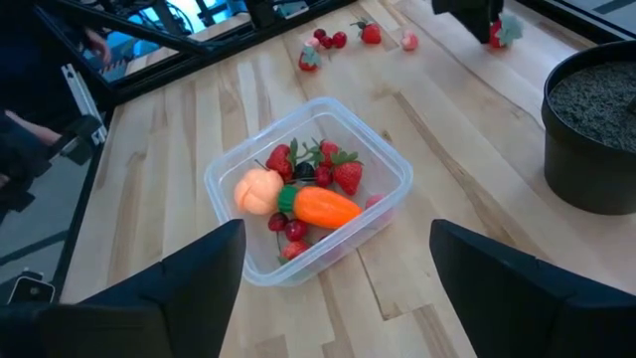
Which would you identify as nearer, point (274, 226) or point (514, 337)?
point (514, 337)

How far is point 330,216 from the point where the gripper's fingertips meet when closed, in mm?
205

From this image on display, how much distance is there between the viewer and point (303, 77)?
527 mm

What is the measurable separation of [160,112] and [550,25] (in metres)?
0.630

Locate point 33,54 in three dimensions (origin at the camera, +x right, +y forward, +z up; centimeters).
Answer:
(-58.5, 65.8, 25.7)

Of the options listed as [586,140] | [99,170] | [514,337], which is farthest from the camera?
[99,170]

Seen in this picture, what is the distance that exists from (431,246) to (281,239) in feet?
0.802

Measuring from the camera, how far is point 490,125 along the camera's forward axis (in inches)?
14.18

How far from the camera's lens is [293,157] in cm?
36.0

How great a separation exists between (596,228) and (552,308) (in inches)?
10.97

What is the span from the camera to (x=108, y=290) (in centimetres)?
6.1

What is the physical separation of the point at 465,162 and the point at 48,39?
685 millimetres

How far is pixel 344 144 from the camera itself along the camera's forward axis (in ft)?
1.211

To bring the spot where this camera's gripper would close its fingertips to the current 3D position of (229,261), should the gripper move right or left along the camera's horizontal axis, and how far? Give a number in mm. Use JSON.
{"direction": "left", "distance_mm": 35}

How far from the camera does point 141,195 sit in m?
0.463

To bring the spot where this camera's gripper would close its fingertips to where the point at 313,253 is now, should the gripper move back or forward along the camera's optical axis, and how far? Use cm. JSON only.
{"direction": "forward", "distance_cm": 14.6}

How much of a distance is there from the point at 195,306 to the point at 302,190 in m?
0.263

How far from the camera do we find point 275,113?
49.0 cm

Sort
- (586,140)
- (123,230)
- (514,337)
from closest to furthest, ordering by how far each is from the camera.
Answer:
(514,337) < (586,140) < (123,230)

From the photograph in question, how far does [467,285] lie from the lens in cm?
8.7

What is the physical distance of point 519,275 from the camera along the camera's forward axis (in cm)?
6.8

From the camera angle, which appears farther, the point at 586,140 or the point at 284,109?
the point at 284,109

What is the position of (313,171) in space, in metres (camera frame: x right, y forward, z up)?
(-0.004, 0.359, 0.008)

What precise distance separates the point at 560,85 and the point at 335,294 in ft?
0.857

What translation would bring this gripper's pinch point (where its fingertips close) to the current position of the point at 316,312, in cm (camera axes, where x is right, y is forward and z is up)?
(-1.1, 18.1, -10.2)

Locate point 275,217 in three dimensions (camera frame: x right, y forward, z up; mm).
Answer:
(-42, 327, -39)

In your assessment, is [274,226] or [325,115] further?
[325,115]
